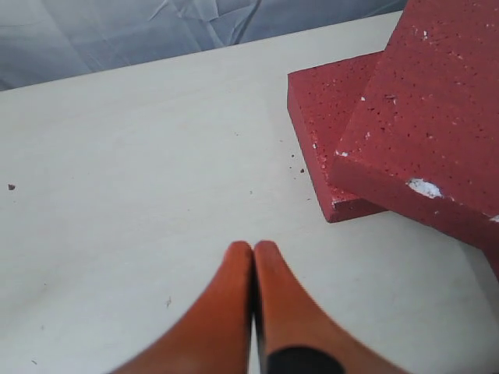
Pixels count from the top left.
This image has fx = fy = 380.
The gripper tips — how far from the tilted brick located at [437, 102] in inches? Round it. Say it as you would aloud. Don't guess: give 'N/A' if it isn't shown.
Seven inches
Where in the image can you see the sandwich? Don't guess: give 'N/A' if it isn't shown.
N/A
